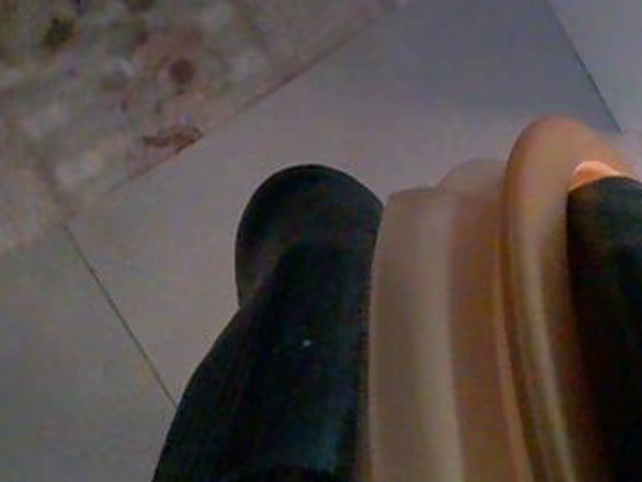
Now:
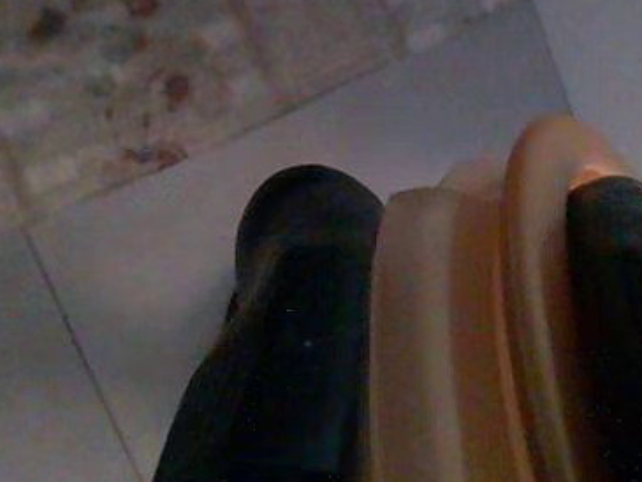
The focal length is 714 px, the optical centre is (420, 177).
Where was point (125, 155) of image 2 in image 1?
[144, 142]
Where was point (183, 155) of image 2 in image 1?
[198, 135]
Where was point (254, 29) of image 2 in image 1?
[245, 6]
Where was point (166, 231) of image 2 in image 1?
[191, 209]
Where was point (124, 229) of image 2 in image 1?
[152, 212]
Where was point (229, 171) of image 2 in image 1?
[242, 144]
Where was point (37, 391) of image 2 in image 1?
[95, 373]
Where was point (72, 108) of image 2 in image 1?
[90, 105]
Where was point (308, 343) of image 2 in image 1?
on the gripper
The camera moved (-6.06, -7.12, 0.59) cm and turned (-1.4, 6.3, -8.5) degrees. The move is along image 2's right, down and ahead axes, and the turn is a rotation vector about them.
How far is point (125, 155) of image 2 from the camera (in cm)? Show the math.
Same point in image 1: (144, 142)
Lens distortion: small
Corrected for the turn = (144, 142) rotated by (1.4, -6.3, 8.5) degrees = (59, 74)
Parallax in y = 74 - 155 = -81 px
Pixels from centre = 74 - 177 = -103 px
Depth = (focal length * move down - pixels from centre * move ahead) / parallax = (714 * (-7.12) - (-103) * 0.59) / (-81) = (-5083.68 - (-60.77)) / (-81) = -5022.91 / (-81) = 62.0 cm
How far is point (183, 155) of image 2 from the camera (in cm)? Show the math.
Same point in image 1: (198, 135)
Lens distortion: small
Corrected for the turn = (198, 135) rotated by (1.4, -6.3, 8.5) degrees = (119, 76)
Parallax in y = 76 - 155 = -79 px
Pixels from centre = 76 - 177 = -101 px
Depth = (focal length * move down - pixels from centre * move ahead) / parallax = (714 * (-7.12) - (-101) * 0.59) / (-79) = (-5083.68 - (-59.59)) / (-79) = -5024.09 / (-79) = 63.6 cm
